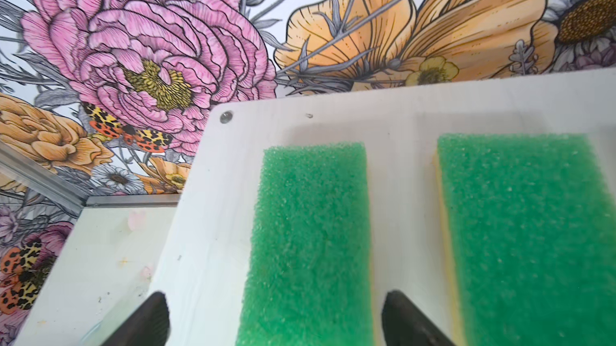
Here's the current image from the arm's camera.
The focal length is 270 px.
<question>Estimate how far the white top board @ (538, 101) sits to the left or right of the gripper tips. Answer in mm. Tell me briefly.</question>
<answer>From here, 176 millimeters to the right.</answer>
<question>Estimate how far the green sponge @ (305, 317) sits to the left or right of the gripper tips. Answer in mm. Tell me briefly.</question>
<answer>From here, 16 millimeters to the right.</answer>
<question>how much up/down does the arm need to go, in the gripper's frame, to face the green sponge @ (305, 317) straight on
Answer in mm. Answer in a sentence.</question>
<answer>I'd say 38 millimeters down.</answer>
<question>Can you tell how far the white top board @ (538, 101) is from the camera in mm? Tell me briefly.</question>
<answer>Close to 180 millimeters.</answer>
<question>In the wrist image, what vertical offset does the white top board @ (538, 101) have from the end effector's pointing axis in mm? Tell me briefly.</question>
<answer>34 millimeters up in the tool frame.</answer>
